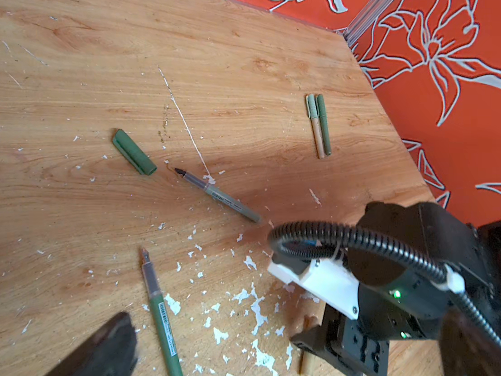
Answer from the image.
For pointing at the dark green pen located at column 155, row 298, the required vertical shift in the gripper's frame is down.
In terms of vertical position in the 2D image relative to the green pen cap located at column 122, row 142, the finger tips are further down.
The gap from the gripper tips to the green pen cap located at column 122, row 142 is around 30.4 cm.
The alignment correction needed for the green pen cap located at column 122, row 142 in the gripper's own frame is 17.4 cm to the left and 5.2 cm down.
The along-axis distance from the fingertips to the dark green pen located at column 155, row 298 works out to 13.2 cm.
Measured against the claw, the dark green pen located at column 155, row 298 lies left.
